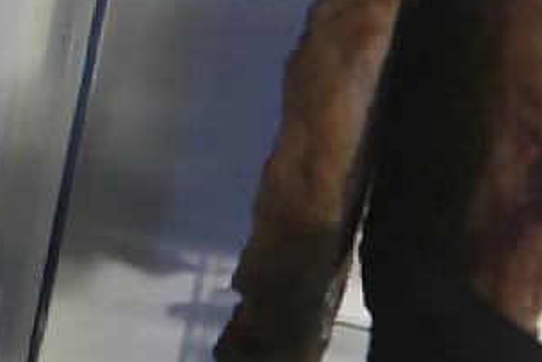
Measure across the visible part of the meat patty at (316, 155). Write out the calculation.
Physical size: about 1.4 cm
Endpoints: (275, 145), (367, 168)
Size in pixels = sqrt((367 - 275)^2 + (168 - 145)^2) = 95 px
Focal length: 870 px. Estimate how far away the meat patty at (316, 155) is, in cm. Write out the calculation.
Distance = focal length * physical size / size in pixels = 870 * 1.4 / 95 = 12.8 cm
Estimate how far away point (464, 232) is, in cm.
12.8
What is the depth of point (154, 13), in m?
0.215
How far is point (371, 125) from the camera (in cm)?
13.1
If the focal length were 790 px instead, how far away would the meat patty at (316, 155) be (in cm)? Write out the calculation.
Distance = focal length * physical size / size in pixels = 790 * 1.4 / 95 = 11.6 cm
